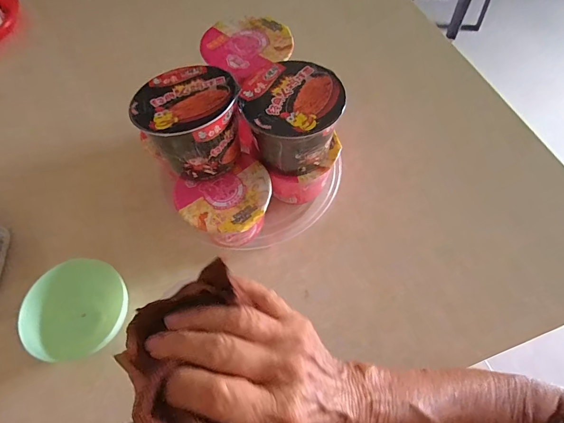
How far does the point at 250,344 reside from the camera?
0.205 meters

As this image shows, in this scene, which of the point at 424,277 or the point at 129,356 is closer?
the point at 129,356

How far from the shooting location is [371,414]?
23.2cm

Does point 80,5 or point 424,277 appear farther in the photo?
point 80,5

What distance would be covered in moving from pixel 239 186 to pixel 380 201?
186mm

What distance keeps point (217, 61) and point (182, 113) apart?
0.092m

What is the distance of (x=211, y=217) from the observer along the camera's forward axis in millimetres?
346

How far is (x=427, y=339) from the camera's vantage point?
1.209 ft

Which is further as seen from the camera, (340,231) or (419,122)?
(419,122)

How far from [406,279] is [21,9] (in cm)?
78.9

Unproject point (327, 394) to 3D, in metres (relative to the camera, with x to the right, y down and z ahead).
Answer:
(0.028, 0.113, 0.216)

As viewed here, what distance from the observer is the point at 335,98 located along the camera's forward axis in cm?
32.5

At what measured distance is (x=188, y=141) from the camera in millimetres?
310

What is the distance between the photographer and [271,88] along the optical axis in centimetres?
33.8

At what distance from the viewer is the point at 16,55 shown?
64.0 centimetres

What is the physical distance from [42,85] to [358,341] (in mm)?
730

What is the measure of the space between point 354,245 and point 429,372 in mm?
167

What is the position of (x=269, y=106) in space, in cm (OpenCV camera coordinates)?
(-1.1, -9.7, 32.6)

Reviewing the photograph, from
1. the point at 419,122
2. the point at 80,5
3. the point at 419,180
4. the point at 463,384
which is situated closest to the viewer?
the point at 463,384

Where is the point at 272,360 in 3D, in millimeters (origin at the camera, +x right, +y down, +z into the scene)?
(-5, 86, 203)

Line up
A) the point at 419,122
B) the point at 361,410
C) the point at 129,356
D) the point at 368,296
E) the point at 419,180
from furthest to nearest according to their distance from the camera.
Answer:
the point at 419,122 → the point at 419,180 → the point at 368,296 → the point at 361,410 → the point at 129,356

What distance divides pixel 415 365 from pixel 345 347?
0.233 ft

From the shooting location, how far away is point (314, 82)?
1.107 ft
